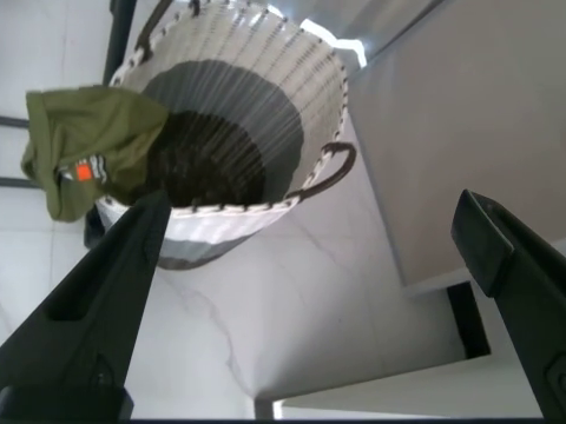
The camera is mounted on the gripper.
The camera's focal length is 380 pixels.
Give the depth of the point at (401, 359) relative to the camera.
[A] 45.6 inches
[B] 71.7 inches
A
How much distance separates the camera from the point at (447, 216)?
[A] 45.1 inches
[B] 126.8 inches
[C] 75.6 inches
A
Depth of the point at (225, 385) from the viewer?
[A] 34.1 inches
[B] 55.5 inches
A
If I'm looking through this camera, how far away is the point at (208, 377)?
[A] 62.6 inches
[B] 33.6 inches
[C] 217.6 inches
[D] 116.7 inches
B
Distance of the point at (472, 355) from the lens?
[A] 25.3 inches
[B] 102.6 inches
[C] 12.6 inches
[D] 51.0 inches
D
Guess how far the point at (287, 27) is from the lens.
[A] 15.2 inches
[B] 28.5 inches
B
